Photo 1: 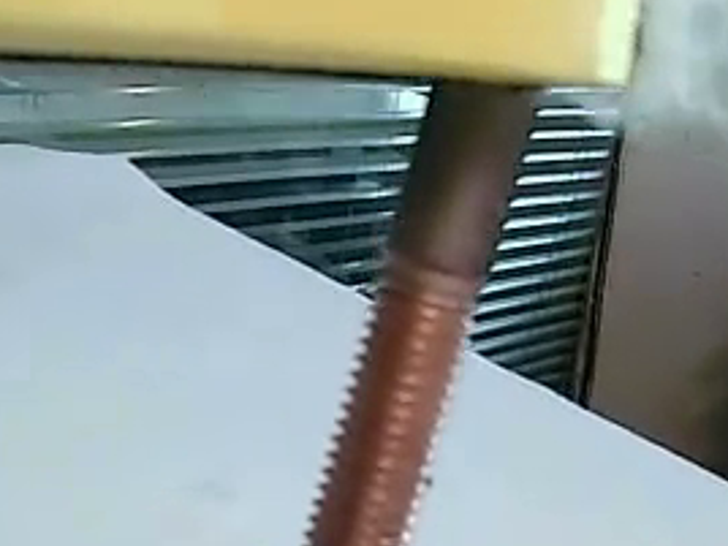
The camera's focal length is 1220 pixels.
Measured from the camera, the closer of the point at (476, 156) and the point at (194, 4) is the point at (194, 4).
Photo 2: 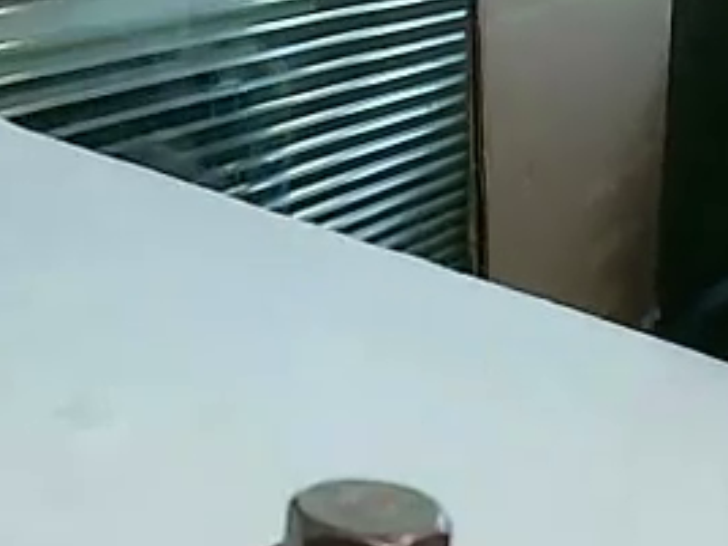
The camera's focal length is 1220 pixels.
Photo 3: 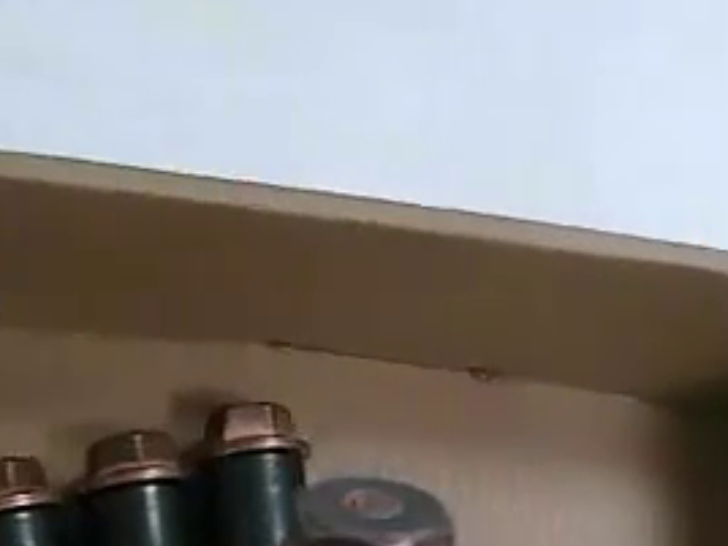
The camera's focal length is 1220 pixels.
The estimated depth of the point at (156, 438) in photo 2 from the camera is 42.0 centimeters.
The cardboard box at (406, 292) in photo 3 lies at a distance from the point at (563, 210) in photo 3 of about 6.4 centimeters.
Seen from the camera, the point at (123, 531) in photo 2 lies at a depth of 36.6 centimeters.
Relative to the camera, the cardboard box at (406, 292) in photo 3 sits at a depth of 21.6 centimeters.
